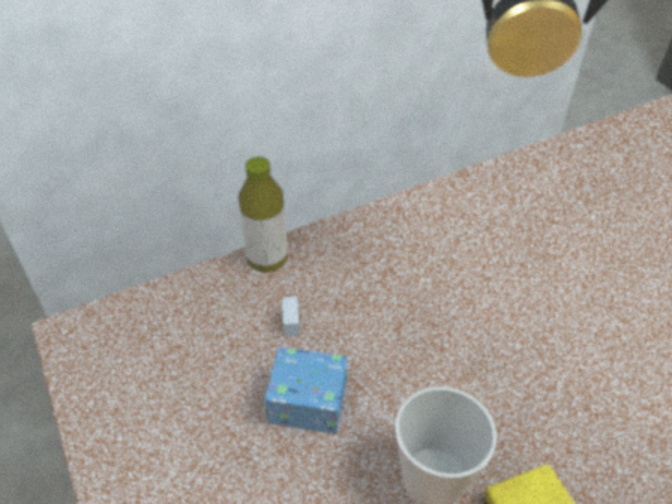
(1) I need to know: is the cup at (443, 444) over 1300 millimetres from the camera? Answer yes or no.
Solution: no
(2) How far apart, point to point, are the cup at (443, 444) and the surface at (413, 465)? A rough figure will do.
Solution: ~105 millimetres
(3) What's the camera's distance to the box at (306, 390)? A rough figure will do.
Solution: ~719 millimetres
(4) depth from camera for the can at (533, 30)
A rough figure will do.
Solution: ~638 millimetres
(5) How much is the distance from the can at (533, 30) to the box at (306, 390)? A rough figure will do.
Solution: ~415 millimetres
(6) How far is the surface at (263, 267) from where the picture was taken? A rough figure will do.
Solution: ~892 millimetres
